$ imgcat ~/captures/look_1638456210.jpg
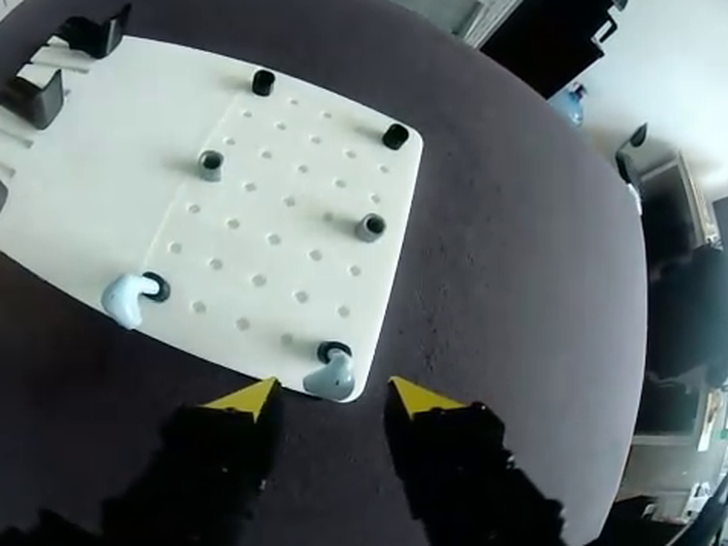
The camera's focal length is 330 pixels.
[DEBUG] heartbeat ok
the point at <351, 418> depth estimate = 14.4 cm
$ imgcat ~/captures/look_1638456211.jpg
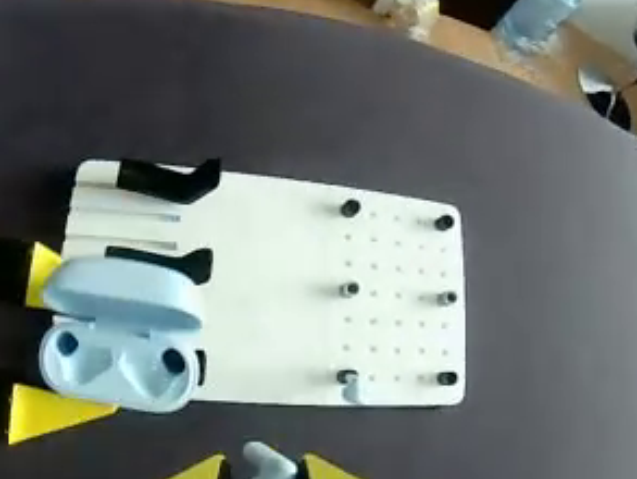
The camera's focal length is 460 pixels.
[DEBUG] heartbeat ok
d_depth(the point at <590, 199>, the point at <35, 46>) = 12.4 cm
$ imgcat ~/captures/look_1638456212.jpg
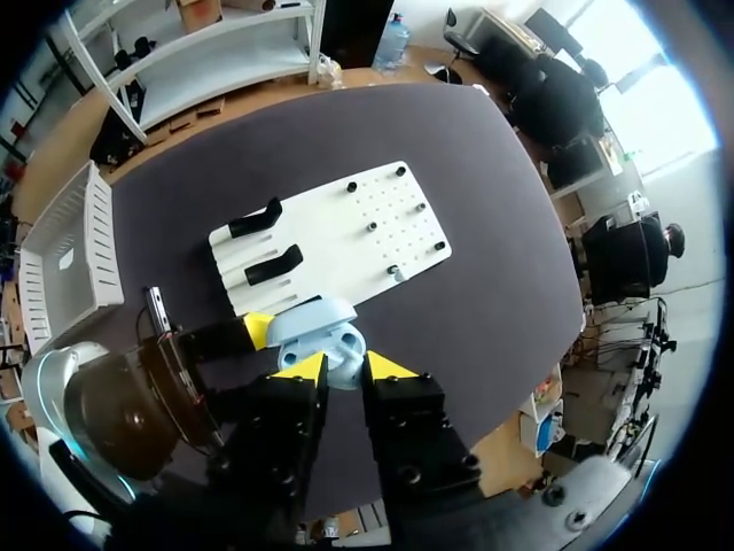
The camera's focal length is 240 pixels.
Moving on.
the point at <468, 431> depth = 30.6 cm
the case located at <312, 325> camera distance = 11.3 cm
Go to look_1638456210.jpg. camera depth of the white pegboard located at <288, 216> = 14.7 cm
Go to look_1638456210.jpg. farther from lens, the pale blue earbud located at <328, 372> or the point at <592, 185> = The point at <592, 185>
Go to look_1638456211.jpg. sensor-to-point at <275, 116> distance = 35.9 cm
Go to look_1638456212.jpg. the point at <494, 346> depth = 33.3 cm
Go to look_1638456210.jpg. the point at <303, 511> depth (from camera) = 12.5 cm
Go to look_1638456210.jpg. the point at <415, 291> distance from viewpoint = 17.1 cm
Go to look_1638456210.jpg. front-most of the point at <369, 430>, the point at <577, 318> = The point at <369, 430>
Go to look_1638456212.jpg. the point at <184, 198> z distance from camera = 27.7 cm
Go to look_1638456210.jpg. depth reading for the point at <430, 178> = 19.3 cm
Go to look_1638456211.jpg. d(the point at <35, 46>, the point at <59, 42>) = 2.2 cm
